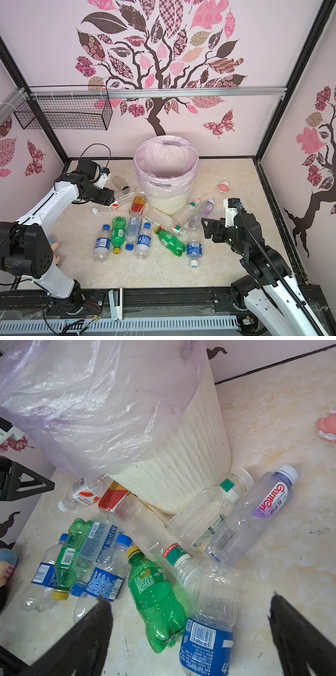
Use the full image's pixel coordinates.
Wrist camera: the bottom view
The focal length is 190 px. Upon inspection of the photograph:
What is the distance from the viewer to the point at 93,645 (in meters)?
0.087

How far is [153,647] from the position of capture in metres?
0.272

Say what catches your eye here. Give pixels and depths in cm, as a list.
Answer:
- green bottle (156, 602): 29.0 cm
- blue-labelled bottle (209, 636): 22.8 cm

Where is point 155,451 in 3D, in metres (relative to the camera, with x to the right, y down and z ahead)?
(-0.014, -0.064, 0.232)

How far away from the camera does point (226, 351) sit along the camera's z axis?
491 millimetres

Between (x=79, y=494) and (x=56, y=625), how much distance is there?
287mm

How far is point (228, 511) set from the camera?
305 mm

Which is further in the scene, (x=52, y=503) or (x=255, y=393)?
(x=52, y=503)

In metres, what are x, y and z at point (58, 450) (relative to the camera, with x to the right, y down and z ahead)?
(-0.123, -0.062, 0.231)

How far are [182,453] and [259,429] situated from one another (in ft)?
0.775

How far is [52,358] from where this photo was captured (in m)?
0.149

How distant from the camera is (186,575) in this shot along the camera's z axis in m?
0.293

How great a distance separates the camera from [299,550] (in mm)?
260

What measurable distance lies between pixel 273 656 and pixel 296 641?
218 mm

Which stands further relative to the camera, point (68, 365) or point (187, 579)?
point (187, 579)

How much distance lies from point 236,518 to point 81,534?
0.352 metres

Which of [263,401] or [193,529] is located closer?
[193,529]

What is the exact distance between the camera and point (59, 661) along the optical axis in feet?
0.223
